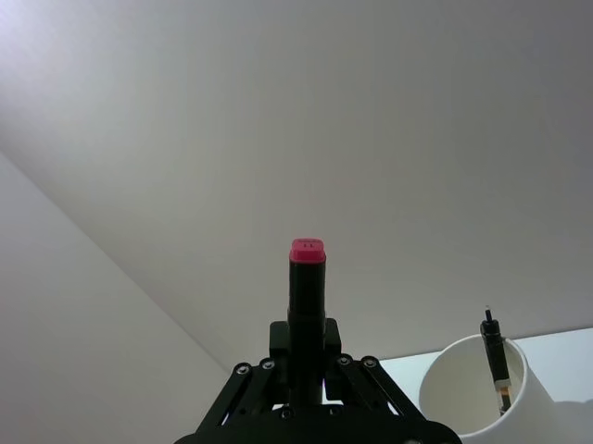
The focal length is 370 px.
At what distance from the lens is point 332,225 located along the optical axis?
45.3 centimetres

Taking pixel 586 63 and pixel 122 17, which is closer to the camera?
pixel 586 63

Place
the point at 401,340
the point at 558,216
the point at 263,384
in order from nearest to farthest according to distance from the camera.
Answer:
the point at 263,384 → the point at 558,216 → the point at 401,340

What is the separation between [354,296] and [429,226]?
0.584ft

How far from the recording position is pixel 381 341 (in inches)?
21.64

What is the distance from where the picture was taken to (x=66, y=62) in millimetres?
495

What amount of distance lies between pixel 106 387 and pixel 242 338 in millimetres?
274

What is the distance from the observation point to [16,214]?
686 millimetres

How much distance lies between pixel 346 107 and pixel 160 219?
0.419 meters

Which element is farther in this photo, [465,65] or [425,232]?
[425,232]

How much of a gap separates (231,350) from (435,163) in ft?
2.287

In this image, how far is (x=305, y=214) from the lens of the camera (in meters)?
0.464

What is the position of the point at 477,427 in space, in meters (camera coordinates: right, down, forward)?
(0.146, 0.163, 0.286)

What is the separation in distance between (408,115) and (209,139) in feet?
0.817

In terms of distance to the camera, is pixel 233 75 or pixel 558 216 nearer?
pixel 558 216

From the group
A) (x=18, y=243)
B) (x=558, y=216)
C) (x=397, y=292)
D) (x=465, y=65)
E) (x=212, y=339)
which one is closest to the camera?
(x=465, y=65)

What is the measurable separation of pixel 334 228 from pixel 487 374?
0.741 ft

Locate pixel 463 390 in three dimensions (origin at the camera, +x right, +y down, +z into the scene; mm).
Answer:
(142, 141, 301)

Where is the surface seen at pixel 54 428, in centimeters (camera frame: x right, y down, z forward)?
(-40.9, 35.4, 61.8)

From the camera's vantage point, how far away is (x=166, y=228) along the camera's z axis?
0.649m

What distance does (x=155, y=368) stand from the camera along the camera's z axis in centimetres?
76.0

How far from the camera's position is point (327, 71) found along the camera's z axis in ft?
1.091

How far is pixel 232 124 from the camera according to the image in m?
0.428
